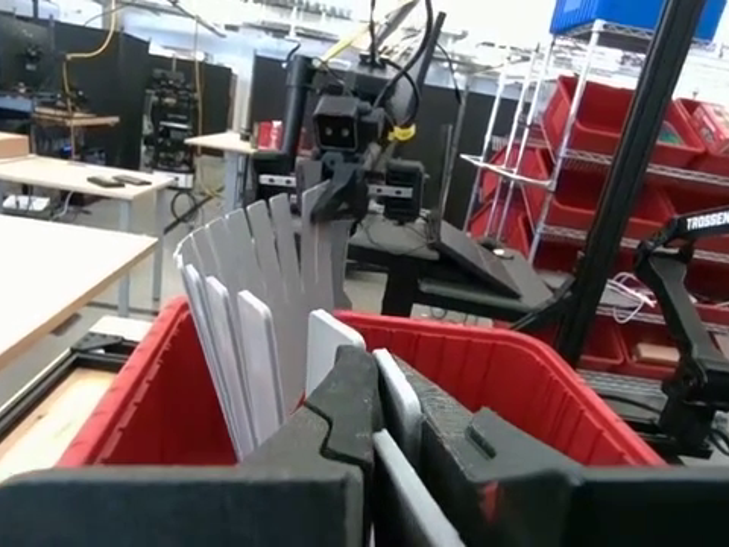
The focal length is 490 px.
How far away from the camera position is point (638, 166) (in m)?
0.660

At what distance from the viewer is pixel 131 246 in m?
1.147

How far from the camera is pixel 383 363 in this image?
3.71 inches

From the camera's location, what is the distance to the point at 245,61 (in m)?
5.063

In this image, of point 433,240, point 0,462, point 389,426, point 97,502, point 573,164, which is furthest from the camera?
point 573,164

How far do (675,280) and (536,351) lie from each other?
46.0 cm

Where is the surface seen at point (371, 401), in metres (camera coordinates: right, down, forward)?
(0.001, 0.020, 0.078)

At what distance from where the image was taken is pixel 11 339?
684 millimetres

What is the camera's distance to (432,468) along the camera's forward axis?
0.071 metres

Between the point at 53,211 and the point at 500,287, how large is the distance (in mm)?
3503

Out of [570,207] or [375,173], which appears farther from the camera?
[570,207]

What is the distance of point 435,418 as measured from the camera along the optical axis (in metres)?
0.072

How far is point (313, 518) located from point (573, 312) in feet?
2.452

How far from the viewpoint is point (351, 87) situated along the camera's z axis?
0.547 meters

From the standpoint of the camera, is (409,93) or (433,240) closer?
(409,93)

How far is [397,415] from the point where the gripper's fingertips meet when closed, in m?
0.021

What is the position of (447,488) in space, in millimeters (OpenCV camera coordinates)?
(11, 28, 64)

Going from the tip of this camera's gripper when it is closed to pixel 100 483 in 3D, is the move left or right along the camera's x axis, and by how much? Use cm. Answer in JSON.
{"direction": "left", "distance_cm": 2.2}

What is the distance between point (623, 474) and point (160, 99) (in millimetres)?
5531

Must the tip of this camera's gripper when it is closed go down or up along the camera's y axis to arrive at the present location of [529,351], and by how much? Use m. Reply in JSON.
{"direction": "down", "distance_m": 0.067}

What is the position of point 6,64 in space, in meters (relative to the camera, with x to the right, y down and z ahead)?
(-2.661, -1.557, 3.466)

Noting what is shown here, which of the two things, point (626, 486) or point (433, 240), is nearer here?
point (626, 486)

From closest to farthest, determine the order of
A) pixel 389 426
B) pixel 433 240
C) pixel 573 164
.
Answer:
pixel 389 426
pixel 433 240
pixel 573 164

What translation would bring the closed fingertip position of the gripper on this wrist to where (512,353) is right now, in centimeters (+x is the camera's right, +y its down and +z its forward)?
(16.4, 7.0, 45.6)

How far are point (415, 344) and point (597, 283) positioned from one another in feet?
1.012

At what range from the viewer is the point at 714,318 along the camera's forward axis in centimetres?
236.5
